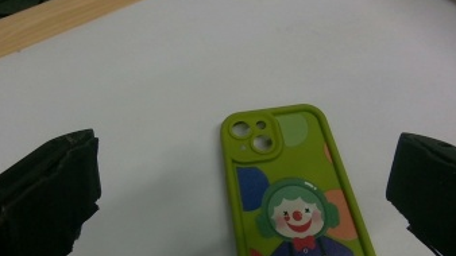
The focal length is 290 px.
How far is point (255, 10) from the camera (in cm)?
28.5
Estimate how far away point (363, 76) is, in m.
0.235
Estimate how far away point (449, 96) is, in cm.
22.0
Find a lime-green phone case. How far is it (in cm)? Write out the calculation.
Pixel: (305, 252)
Edges: (233, 213), (353, 195)
Apparent size = √((353 - 233)² + (213 - 195)²) = 121 px
Physical size ≈ 7.4 cm
Distance = focal length · physical size / apparent size = 290 · 7.4 / 121 = 17.7 cm
